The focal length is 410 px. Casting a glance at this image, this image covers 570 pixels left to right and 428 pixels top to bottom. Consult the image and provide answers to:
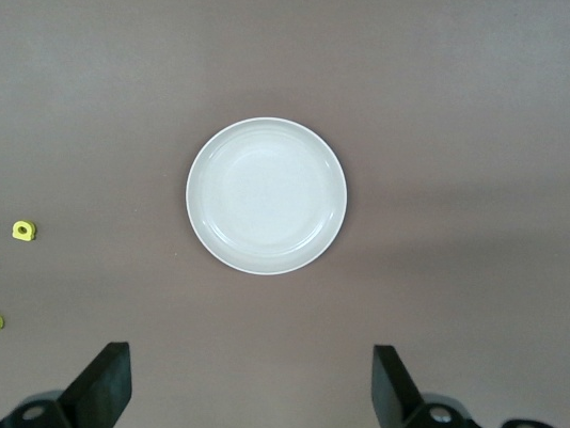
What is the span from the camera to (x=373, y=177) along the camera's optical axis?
52.8 centimetres

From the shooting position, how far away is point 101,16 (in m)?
0.480

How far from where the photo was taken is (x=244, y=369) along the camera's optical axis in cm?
59.0

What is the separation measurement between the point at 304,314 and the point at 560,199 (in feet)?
1.212

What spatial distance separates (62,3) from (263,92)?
258 mm

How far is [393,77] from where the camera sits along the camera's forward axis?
1.640 ft

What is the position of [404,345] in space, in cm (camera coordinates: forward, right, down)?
(58.2, 16.6, 18.4)

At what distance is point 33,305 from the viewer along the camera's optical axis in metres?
0.566

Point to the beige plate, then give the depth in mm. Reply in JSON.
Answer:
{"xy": [266, 194], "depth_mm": 529}

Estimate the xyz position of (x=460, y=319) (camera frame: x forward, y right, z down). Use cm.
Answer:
(57.3, 24.2, 14.6)

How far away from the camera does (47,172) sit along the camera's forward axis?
52.3 cm

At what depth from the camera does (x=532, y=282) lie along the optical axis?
56.1 centimetres

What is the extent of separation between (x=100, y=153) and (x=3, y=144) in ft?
0.405

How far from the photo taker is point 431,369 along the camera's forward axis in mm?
590

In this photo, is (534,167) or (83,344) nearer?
(534,167)

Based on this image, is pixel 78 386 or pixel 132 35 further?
pixel 132 35

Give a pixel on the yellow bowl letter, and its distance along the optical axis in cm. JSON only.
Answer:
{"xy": [24, 230], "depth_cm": 54.0}

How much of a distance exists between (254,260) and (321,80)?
24.3 cm

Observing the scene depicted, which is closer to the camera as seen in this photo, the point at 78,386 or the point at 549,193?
the point at 78,386
